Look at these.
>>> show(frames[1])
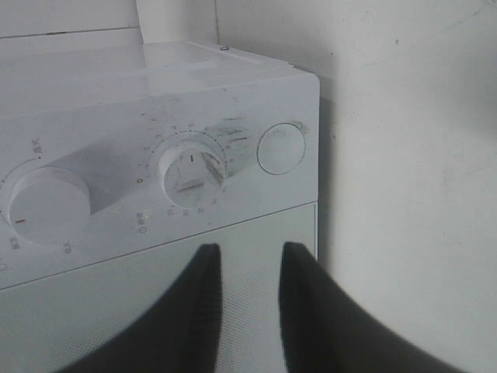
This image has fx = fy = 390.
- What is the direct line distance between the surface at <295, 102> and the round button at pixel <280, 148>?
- about 31 mm
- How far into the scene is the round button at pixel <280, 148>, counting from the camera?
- about 253 mm
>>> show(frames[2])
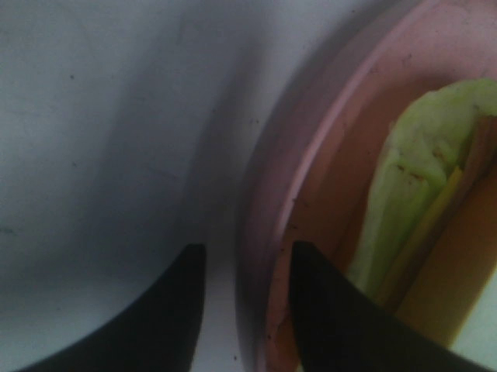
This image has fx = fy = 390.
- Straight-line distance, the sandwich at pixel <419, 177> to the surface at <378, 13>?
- about 60 mm
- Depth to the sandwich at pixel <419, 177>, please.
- about 138 mm
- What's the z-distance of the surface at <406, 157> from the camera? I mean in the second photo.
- about 136 mm
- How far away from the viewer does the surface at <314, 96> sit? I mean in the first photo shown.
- about 250 mm
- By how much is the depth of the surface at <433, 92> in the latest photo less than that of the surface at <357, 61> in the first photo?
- 100 mm
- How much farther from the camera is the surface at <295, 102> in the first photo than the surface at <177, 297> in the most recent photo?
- 162 mm
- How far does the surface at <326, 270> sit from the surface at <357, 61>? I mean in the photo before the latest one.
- about 174 mm
